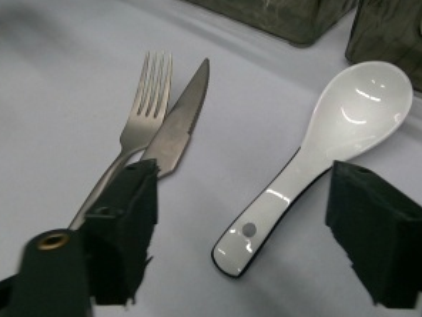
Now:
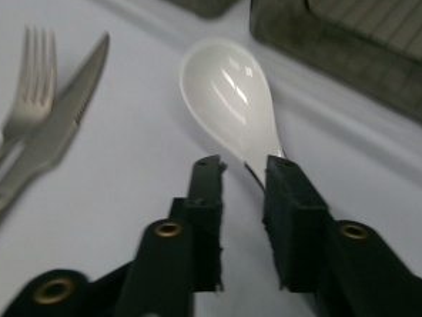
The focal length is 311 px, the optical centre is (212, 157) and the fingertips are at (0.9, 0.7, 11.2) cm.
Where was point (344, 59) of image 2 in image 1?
out of view
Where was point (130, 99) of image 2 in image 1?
[236, 115]
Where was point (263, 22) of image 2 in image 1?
[358, 48]
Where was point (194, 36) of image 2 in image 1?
[290, 61]
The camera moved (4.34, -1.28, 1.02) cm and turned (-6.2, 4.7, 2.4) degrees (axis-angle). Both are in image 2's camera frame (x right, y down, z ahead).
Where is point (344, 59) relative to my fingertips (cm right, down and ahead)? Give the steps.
In image 1: out of view, so can't triangulate
Depth by eye ≈ 15.1 cm
Right of the camera = (x - centre x) * depth / focal length = (344 - 212) * 15.1 / 311 = 6.4 cm
Down from the camera = (y - centre y) * depth / focal length = (59 - 157) * 15.1 / 311 = -4.8 cm
Offset = (right, down, depth) - fingertips = (6.4, -4.8, 15.1) - (0.9, 0.7, 11.2) = (5.5, -5.5, 3.9) cm
Is that point where the fingertips would close? no
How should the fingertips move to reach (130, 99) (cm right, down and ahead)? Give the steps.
In image 1: (236, 115)
Lens distortion: small
Without the rotation = (236, 115) rotated by (6.2, -4.7, -2.4) degrees = (208, 80)
Disparity in x = 208 - 130 = 78 px
Pixels from centre = 208 - 212 = -4 px
Depth = (focal length * move right - pixels from centre * move ahead) / disparity = (311 * 4.34 - (-4) * 1.02) / 78 = (1349.74 - (-4.08)) / 78 = 1353.82 / 78 = 17.4 cm
Right of the camera = (x - centre x) * depth / focal length = (130 - 212) * 17.4 / 311 = -4.6 cm
Down from the camera = (y - centre y) * depth / focal length = (99 - 157) * 17.4 / 311 = -3.2 cm
Offset = (right, down, depth) - fingertips = (-4.6, -3.2, 17.4) - (0.9, 0.7, 11.2) = (-5.5, -3.9, 6.2) cm
Is that point where the fingertips would close? no
